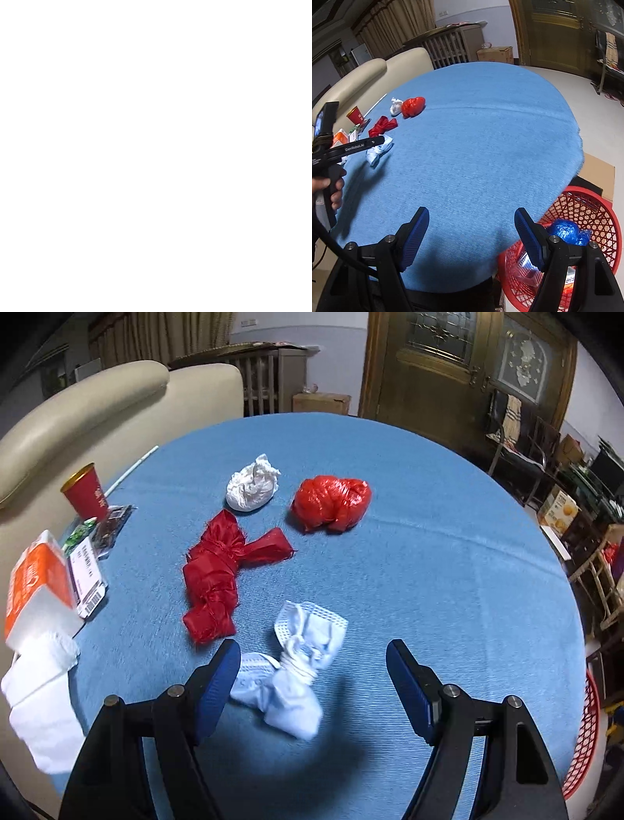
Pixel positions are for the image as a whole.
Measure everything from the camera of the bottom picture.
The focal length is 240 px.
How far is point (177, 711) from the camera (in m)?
0.06
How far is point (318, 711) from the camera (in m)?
0.12
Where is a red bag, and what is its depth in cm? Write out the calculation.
Location: (331, 504)
Edges: (292, 503), (369, 504)
Apparent size = sqrt((369 - 292)^2 + (504 - 503)^2) = 77 px
Real size ≈ 7.4 cm
Depth = focal length * real size / apparent size = 240 * 7.4 / 77 = 23.1 cm
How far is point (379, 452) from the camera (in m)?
0.36
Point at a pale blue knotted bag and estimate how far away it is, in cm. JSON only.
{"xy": [290, 670], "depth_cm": 12.8}
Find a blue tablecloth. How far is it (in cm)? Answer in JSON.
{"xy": [428, 566], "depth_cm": 21.4}
